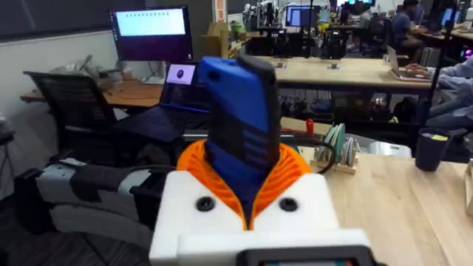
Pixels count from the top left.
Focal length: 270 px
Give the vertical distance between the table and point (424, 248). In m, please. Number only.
0.000
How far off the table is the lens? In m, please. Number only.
0.422
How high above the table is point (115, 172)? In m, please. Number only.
0.189
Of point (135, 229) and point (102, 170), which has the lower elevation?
point (135, 229)
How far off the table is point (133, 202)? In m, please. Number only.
0.169
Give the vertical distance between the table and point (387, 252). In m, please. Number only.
0.000
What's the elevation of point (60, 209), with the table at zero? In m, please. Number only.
0.121
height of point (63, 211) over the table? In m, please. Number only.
0.119
